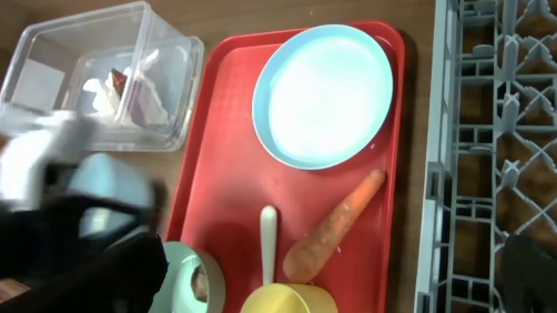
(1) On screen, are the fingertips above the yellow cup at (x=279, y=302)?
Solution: Yes.
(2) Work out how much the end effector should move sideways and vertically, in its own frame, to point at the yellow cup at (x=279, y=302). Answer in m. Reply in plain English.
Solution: In the gripper's frame, pointing the fingers straight at the yellow cup at (x=279, y=302) calls for a shift of 0.048 m left and 0.220 m down.
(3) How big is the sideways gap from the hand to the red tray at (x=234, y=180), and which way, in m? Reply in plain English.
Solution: Measured sideways from the fingers, the position of the red tray at (x=234, y=180) is 0.126 m left.
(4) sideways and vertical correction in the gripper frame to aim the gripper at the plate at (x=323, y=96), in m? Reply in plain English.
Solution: Aligning the claw with the plate at (x=323, y=96) in the gripper's own frame takes 0.011 m left and 0.088 m down.
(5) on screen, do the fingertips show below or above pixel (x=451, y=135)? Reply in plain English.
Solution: The fingertips appear below pixel (x=451, y=135) in the image.
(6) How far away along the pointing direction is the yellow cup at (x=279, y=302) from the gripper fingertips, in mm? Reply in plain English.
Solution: Only counting the approach direction, the yellow cup at (x=279, y=302) is forward of the fingertip plane by 158 mm.
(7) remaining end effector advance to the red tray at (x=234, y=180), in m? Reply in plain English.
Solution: The approach-axis offset between the TCP and the red tray at (x=234, y=180) is 0.319 m.
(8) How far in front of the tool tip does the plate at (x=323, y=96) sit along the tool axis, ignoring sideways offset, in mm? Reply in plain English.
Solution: The gripper's remaining advance to be level with the plate at (x=323, y=96) is 345 mm.
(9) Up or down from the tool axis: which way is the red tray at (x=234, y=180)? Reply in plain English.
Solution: For pointing at the red tray at (x=234, y=180), the required vertical shift in the gripper's frame is down.
